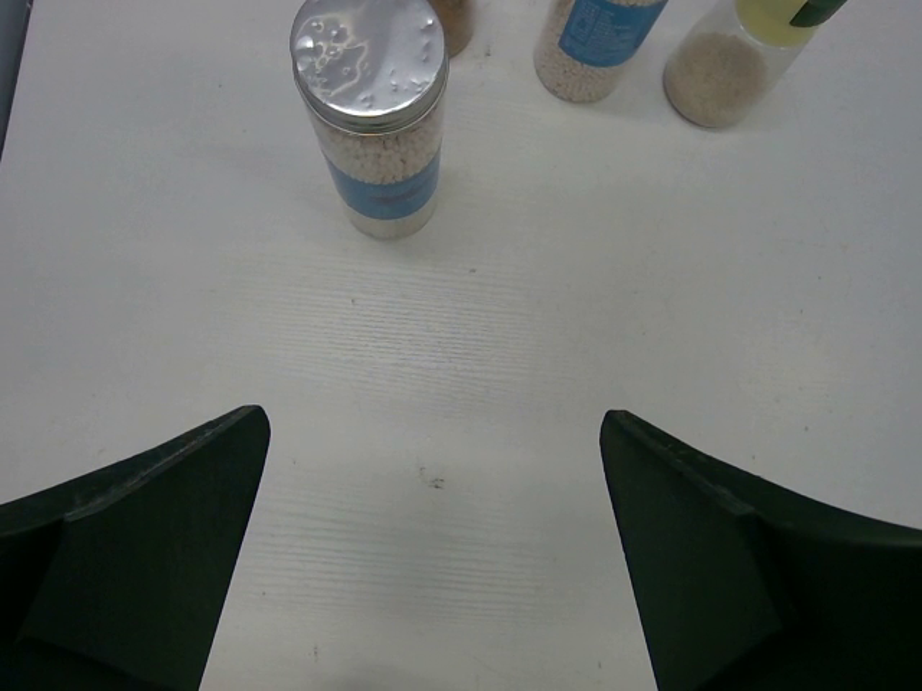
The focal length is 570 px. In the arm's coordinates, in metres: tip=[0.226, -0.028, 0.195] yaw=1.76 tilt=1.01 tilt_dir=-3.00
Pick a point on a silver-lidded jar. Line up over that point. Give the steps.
Silver-lidded jar: pixel (369, 58)
Where the gripper would land: (422, 422)
Error right in the picture ≈ -0.021 m
Error up in the picture ≈ 0.127 m
Picture right, in the arm's axes = (cos(yaw), sin(yaw)) = (cos(1.76), sin(1.76)) = (-0.188, 0.982)
Picture up, in the arm's axes = (-sin(yaw), cos(yaw)) = (-0.982, -0.188)
Move = error right * picture right + error up * picture up = -0.021 * (-0.188, 0.982) + 0.127 * (-0.982, -0.188) = (-0.121, -0.044) m
Goal = tip + move = (0.226, -0.028) + (-0.121, -0.044) = (0.105, -0.072) m
Distance to move = sqrt((-0.121)^2 + (-0.044)^2) = 0.129 m
Lined up before moving (within 0.02 m)? 0.129 >= 0.02, so no
